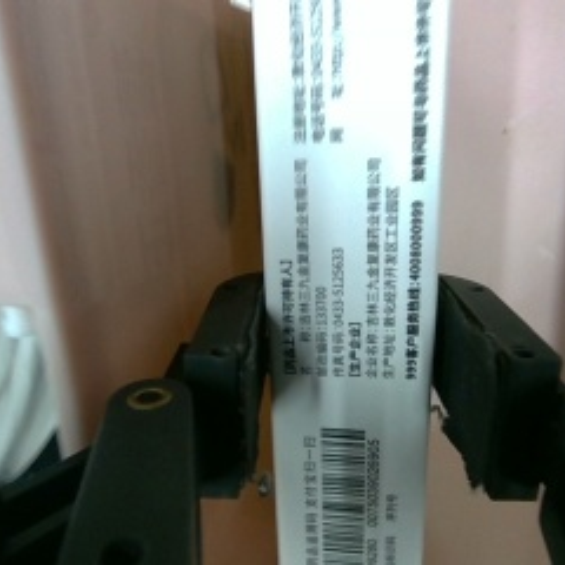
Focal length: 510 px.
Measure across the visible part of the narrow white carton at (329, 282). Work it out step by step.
Actual span: about 2.5 cm
Opposite edges: (267, 282), (436, 282)
Apparent span = 436 - 267 = 169 px
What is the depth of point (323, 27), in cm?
6.5
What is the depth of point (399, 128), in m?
0.067
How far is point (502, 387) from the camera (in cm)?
6.7
